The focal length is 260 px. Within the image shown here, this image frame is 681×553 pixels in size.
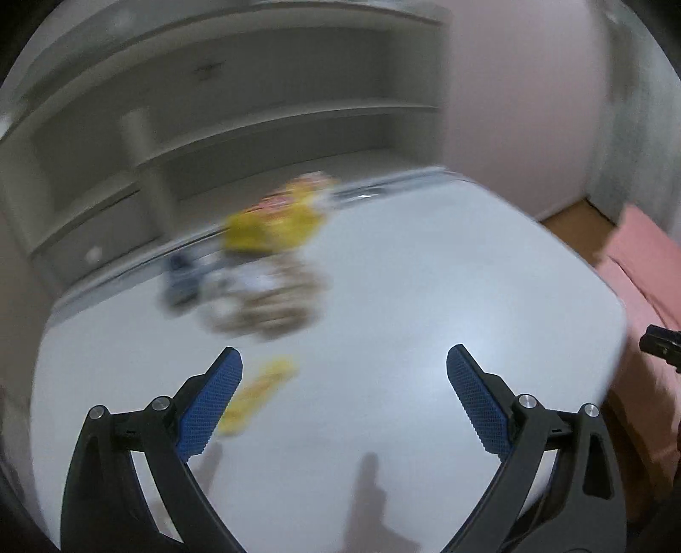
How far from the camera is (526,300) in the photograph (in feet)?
0.717

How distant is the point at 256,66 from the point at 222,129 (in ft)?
0.573

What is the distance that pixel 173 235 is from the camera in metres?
0.331

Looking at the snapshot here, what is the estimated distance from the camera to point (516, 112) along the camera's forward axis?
67.6 cm

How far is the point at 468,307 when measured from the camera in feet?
0.721

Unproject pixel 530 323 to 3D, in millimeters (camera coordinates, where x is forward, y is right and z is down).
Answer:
(199, 181, 45)

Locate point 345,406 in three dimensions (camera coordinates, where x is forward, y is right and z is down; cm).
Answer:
(16.6, 0.4, 8.9)

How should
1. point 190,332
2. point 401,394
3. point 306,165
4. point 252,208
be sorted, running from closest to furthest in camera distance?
point 401,394 → point 190,332 → point 252,208 → point 306,165

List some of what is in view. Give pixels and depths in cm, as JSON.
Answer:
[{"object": "crumpled white-and-brown wrapper", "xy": [264, 297], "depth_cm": 20.1}, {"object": "yellow snack bag", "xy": [277, 217], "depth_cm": 27.0}, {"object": "white table", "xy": [425, 277], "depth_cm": 25.0}, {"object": "small yellow wrapper", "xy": [255, 395], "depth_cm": 17.0}]

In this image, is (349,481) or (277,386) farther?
(277,386)

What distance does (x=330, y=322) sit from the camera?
0.218 metres

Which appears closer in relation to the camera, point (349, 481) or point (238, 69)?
point (349, 481)

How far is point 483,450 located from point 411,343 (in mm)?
103

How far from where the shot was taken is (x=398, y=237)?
298 mm

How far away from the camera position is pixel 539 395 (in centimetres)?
14.9

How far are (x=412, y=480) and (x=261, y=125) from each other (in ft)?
1.273

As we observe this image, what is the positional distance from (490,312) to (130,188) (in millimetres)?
438

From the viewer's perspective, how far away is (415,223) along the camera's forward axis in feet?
1.040
